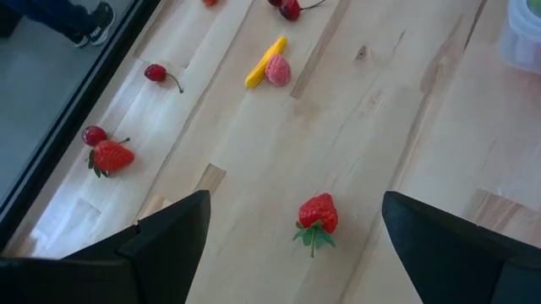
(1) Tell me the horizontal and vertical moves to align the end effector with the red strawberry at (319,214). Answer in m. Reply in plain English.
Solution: Adjust 0.025 metres right and 0.061 metres down.
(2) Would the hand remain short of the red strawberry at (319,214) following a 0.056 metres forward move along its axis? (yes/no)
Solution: Yes
